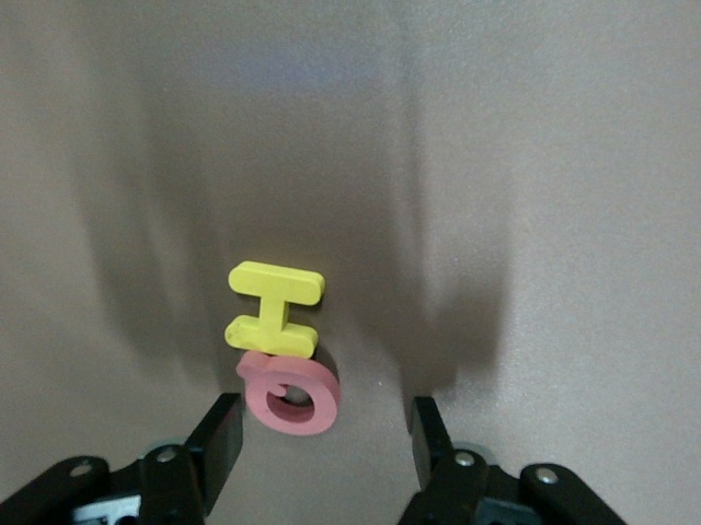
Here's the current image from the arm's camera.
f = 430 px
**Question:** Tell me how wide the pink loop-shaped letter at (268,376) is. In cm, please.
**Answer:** approx. 3.1cm

